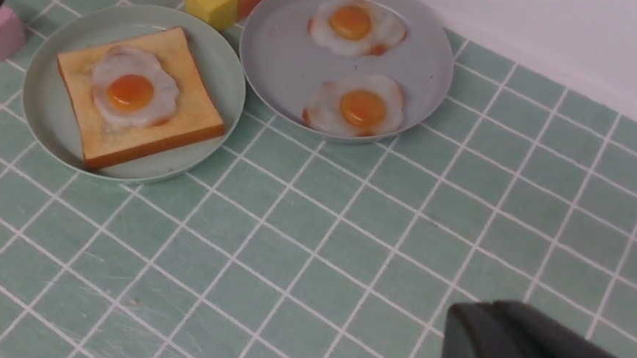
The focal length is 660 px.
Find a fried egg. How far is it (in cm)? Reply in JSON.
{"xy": [131, 92], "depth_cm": 55.3}
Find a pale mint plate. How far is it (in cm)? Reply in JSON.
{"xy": [45, 110], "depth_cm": 57.4}
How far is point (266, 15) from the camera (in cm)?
62.3
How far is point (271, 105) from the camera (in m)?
0.575
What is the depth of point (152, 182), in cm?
54.5
